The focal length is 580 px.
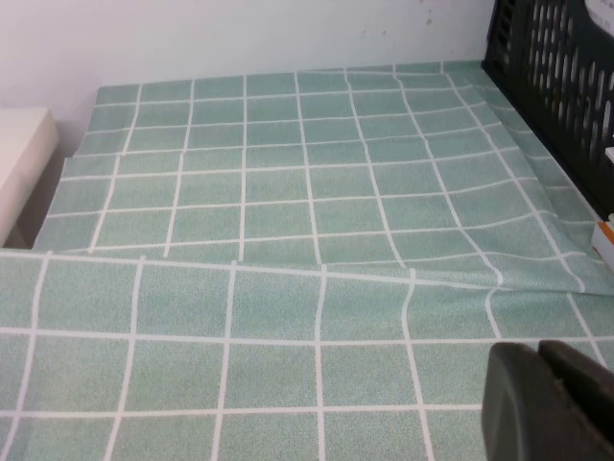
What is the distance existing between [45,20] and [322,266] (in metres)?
0.355

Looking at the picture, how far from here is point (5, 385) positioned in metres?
0.282

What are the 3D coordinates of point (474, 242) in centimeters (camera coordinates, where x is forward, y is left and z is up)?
(36.9, -10.4, -0.3)

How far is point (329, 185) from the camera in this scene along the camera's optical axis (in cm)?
42.4

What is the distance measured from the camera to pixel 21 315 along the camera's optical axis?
294mm

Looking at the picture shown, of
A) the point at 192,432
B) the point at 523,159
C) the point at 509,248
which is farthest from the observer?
the point at 523,159

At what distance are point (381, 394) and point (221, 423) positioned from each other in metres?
0.077

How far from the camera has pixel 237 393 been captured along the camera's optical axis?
28.4cm

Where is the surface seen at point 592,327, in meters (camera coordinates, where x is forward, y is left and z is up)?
(0.317, -0.152, -0.048)

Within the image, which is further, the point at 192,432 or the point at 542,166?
the point at 542,166

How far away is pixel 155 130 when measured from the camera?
48.3 cm

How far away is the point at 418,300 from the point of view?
0.317 metres

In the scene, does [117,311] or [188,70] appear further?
[188,70]

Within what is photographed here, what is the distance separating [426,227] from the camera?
1.265 feet

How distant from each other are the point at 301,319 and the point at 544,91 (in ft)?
0.975

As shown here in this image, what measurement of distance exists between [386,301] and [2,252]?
201mm

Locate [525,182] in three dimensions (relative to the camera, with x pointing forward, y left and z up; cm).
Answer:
(41.3, -15.2, 3.8)

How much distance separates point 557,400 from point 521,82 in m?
0.473

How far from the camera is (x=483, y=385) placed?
288mm

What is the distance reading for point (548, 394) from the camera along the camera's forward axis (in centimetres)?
9.2

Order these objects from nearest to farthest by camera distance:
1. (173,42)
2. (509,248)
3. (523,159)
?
(509,248), (523,159), (173,42)

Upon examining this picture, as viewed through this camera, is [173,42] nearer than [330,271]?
No

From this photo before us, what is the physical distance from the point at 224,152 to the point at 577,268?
0.868ft
